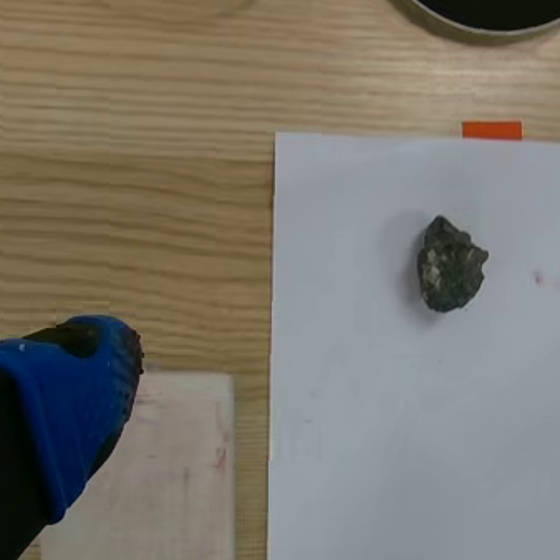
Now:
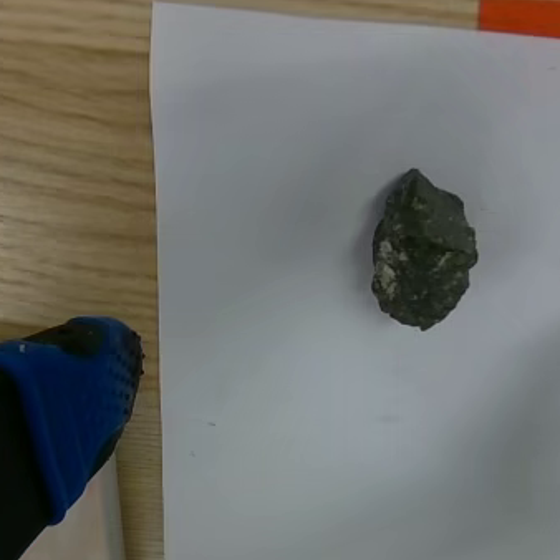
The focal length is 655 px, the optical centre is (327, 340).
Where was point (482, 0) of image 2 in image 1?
[463, 123]
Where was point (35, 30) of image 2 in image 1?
[203, 152]
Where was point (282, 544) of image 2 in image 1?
[364, 528]
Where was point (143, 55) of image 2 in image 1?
[269, 163]
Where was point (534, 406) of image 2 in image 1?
[535, 380]
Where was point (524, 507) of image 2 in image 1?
[542, 467]
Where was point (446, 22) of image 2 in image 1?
[445, 135]
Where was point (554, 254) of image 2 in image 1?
[528, 268]
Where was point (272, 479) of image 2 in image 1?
[354, 466]
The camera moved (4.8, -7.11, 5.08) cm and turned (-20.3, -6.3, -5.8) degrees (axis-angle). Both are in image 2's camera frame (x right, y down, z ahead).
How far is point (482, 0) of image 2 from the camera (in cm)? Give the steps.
Match in image 1: (463, 123)
Lens distortion: small
Without the rotation = (463, 123) rotated by (20.3, 6.3, 5.8) degrees = (620, -173)
Parallax in y = -173 - 0 = -173 px
Pixels from centre = -173 - 340 = -513 px
Depth = (focal length * move down - pixels from centre * move ahead) / parallax = (655 * (-7.11) - (-513) * 5.08) / (-173) = (-4657.05 - (-2606.04)) / (-173) = -2051.01 / (-173) = 11.9 cm
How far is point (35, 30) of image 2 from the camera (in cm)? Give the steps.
Match in image 1: (203, 152)
Lens distortion: small
Without the rotation = (203, 152) rotated by (20.3, 6.3, 5.8) degrees = (297, -147)
Parallax in x = 297 - 35 = 262 px
Pixels from centre = 297 - 327 = -30 px
Depth = (focal length * move right - pixels from centre * move ahead) / parallax = (655 * 4.8 - (-30) * 5.08) / 262 = (3144 - (-152.4)) / 262 = 3296.4 / 262 = 12.6 cm
